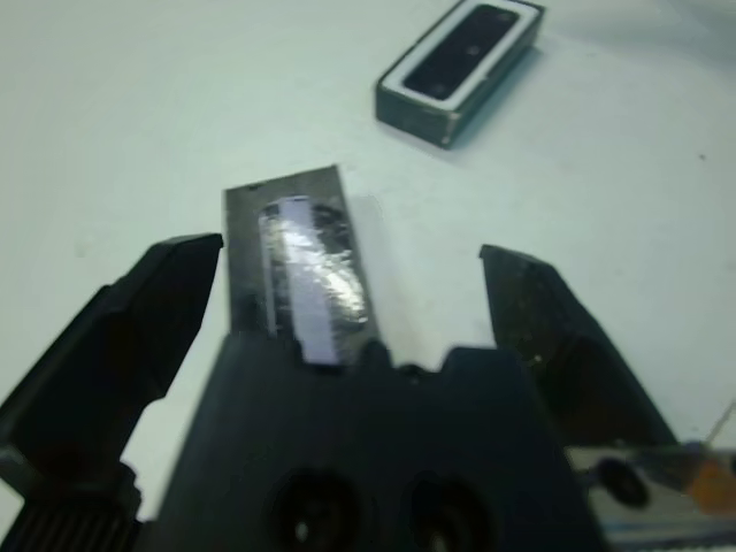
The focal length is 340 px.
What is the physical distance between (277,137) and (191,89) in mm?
82

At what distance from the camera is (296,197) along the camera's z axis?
0.467 ft

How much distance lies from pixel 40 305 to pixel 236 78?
0.573 ft

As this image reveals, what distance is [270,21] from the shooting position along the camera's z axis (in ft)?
0.816

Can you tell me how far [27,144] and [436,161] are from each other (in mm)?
265

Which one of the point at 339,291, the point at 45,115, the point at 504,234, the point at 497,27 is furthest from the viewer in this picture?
the point at 45,115

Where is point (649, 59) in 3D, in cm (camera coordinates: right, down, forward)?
(17.6, -12.7, 19.1)

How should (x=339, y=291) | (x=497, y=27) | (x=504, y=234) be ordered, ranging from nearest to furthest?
(x=339, y=291)
(x=504, y=234)
(x=497, y=27)

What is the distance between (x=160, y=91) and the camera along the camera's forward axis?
0.227 m

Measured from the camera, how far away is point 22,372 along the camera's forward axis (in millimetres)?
150

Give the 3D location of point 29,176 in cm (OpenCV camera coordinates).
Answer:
(-19.7, -6.3, 20.6)

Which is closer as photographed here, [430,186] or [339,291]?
[339,291]

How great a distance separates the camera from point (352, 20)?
23.8 cm

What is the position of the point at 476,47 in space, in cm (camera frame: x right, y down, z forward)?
(6.9, -12.4, 18.1)

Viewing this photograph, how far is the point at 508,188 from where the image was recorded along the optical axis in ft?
0.536

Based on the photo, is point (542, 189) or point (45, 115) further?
point (45, 115)

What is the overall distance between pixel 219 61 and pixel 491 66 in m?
0.179

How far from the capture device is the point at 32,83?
0.253 metres

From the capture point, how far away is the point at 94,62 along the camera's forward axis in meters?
0.253

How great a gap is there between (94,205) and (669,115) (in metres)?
0.313

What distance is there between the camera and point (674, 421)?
0.115 m

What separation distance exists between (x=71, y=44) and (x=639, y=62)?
16.11 inches

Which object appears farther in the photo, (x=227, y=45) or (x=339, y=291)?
(x=227, y=45)
